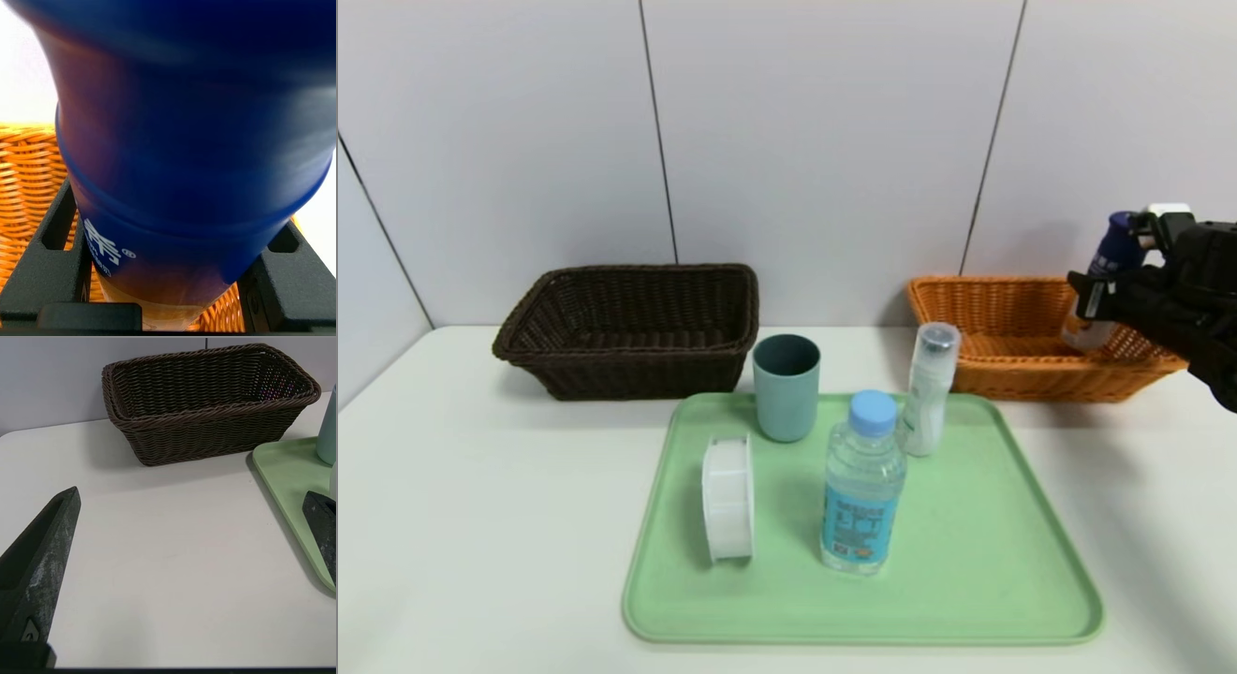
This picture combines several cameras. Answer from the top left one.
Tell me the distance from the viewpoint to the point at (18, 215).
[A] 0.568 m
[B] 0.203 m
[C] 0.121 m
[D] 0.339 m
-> B
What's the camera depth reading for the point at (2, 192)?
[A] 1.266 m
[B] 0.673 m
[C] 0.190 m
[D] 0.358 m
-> C
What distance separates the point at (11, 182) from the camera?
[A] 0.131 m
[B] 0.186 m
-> B
